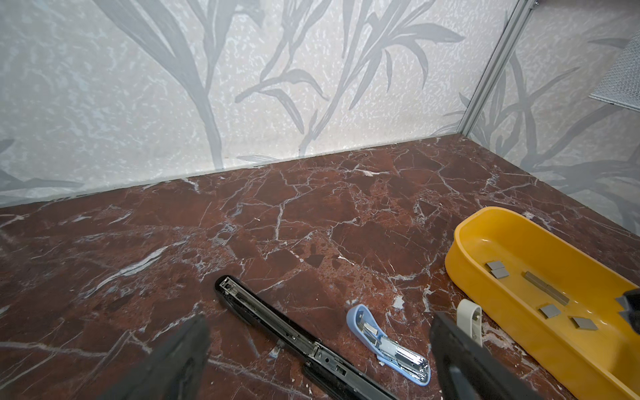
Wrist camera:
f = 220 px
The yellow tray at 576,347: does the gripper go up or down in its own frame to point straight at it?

down

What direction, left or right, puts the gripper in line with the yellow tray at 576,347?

right

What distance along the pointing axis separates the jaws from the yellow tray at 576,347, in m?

0.074 m

